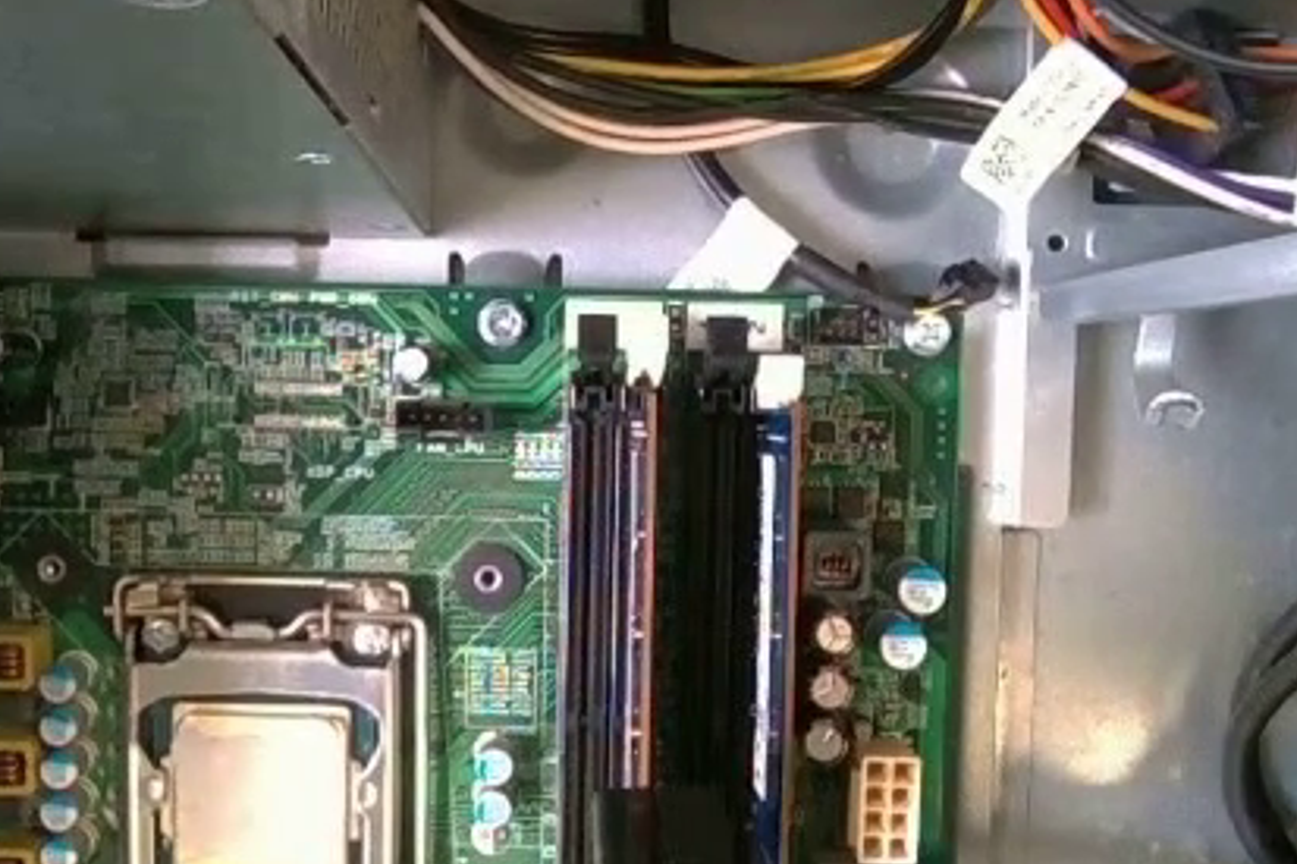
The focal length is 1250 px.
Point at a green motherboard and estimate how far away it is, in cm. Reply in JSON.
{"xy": [1, 604], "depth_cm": 21.2}
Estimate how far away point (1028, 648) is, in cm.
23.2
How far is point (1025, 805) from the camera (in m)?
0.233
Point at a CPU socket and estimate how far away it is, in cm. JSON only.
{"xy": [274, 683], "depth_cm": 20.9}
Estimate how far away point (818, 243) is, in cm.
22.0
